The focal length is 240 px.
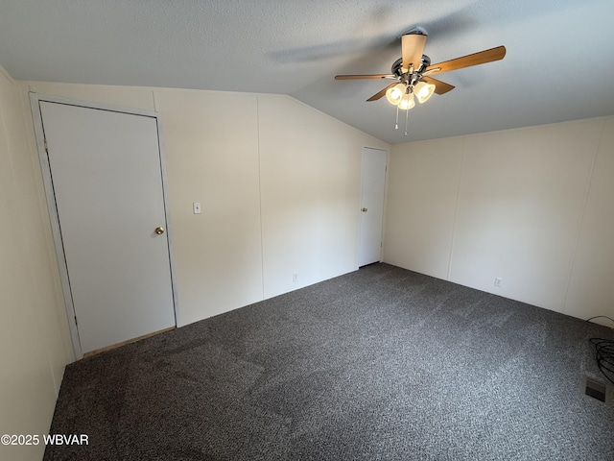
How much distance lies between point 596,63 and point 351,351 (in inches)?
113

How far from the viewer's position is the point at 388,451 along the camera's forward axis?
4.27ft

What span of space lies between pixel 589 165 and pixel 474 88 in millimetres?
1543

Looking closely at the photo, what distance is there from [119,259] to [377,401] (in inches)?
92.8

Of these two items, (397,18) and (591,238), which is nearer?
(397,18)

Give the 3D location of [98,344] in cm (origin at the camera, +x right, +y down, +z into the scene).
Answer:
(-183, 100, 207)

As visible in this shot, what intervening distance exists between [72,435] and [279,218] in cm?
232

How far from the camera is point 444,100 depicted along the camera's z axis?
2.45m

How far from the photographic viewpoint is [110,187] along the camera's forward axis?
1961 mm

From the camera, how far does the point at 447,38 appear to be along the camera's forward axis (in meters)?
1.63

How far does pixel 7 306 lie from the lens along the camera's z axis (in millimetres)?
1127

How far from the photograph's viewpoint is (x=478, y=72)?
194cm

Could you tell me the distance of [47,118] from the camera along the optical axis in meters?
1.72

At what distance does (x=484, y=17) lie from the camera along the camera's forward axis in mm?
1425

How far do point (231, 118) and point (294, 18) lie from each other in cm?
126

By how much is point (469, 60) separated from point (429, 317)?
7.83 ft

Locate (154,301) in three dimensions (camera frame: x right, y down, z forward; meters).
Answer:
(-1.47, 0.68, 2.28)

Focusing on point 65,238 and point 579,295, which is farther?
point 579,295

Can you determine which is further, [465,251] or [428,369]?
[465,251]

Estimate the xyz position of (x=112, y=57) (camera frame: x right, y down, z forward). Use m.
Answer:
(-1.28, -1.14, 1.56)

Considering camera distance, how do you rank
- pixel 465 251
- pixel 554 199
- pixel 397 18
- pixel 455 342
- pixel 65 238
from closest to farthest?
pixel 397 18
pixel 65 238
pixel 455 342
pixel 554 199
pixel 465 251

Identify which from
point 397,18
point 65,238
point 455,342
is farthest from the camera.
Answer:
point 455,342

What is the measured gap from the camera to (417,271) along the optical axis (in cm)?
402
